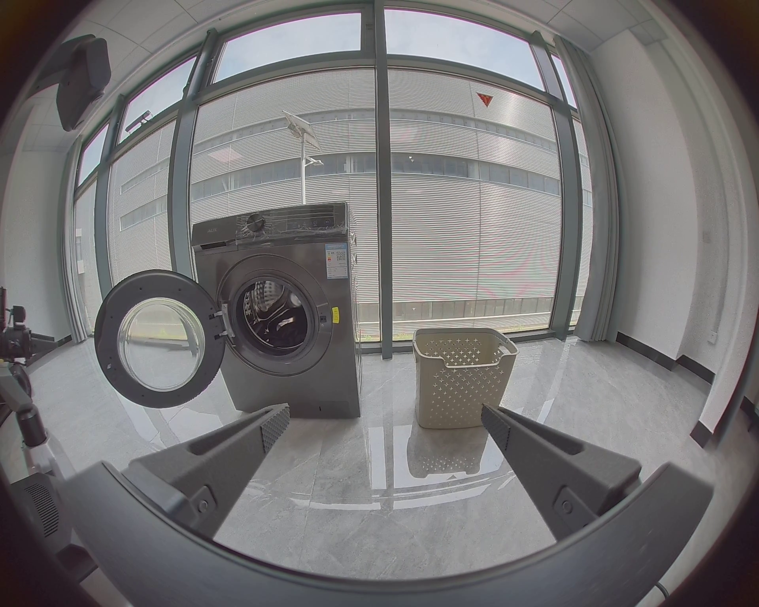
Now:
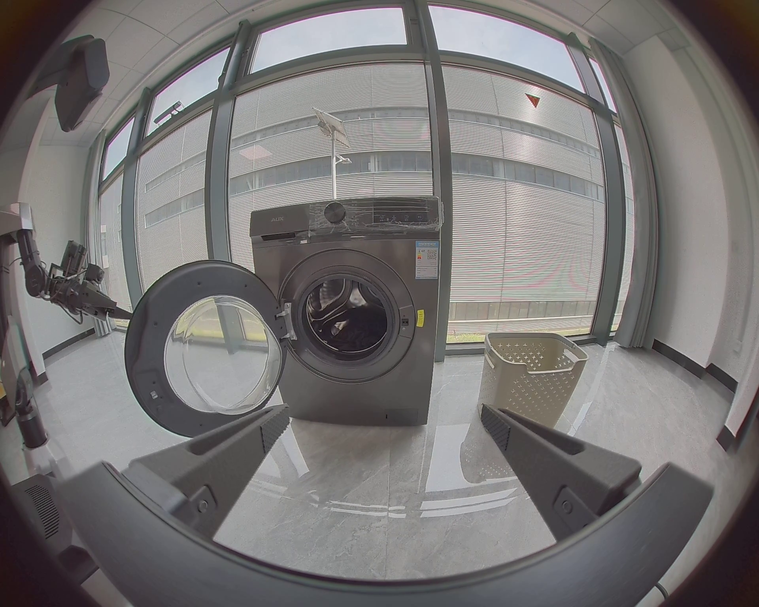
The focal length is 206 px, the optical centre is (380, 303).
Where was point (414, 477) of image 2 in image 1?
[340, 466]
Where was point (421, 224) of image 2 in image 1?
[328, 228]
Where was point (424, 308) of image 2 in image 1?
[338, 306]
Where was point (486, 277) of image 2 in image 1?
[432, 275]
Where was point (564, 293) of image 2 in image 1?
[517, 289]
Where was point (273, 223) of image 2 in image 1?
[209, 234]
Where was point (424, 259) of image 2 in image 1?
[334, 261]
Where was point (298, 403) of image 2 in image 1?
[243, 396]
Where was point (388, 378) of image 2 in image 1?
[316, 372]
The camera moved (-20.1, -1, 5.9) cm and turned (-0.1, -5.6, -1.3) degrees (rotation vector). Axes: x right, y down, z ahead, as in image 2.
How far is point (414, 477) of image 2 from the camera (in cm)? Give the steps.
In image 1: (340, 466)
Lens distortion: too large to triangulate
Depth ≈ 53.5 cm
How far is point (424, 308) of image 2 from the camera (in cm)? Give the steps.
In image 1: (338, 306)
Lens distortion: small
Corrected for the turn = (338, 306) rotated by (0.1, 5.6, 1.3) degrees = (359, 305)
Parallax in x = 359 − 424 = -65 px
Pixels from centre = 359 − 380 = -21 px
Depth = (focal length × move right − pixels from centre × move ahead) / parallax = (206 × (-20.1) − (-21) × 5.9) / (-65) = (-4140.6 − (-123.9)) / (-65) = -4016.7 / (-65) = 61.8 cm
